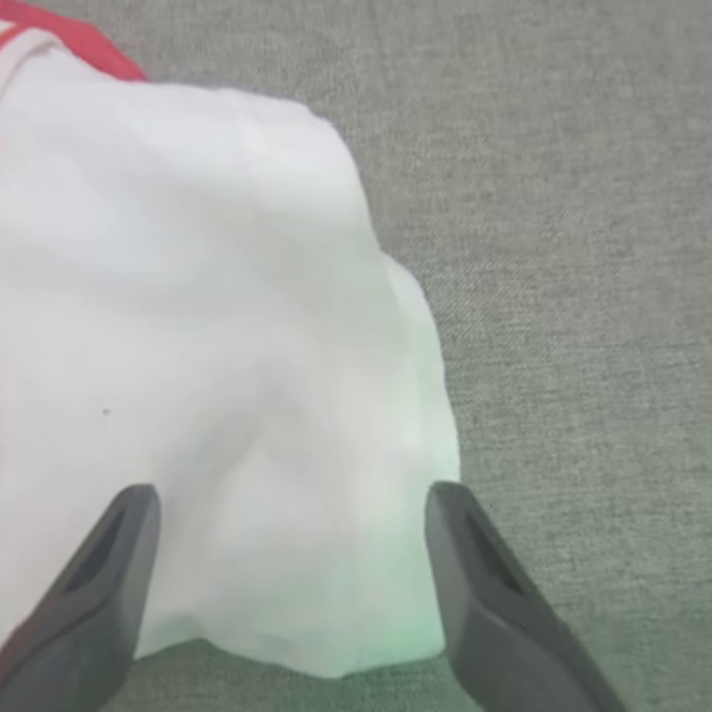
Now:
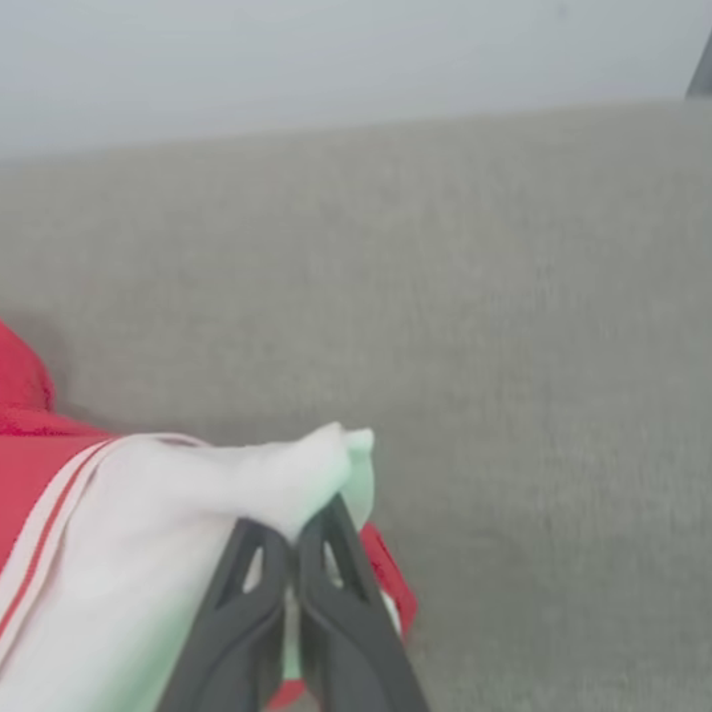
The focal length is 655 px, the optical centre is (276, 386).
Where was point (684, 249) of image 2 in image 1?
out of view
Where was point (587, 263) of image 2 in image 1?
out of view
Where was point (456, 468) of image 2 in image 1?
out of view
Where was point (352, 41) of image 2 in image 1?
out of view
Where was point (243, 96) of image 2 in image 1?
out of view
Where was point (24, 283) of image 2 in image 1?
out of view
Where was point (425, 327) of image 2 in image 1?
out of view
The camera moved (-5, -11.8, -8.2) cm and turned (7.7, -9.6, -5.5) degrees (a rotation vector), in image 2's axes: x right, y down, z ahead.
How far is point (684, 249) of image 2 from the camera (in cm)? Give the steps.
Match in image 1: out of view, so can't triangulate
Depth by eye ≈ 30.1 cm
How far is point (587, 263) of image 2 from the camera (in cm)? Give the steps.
Match in image 1: out of view, so can't triangulate
Depth by eye ≈ 30.3 cm
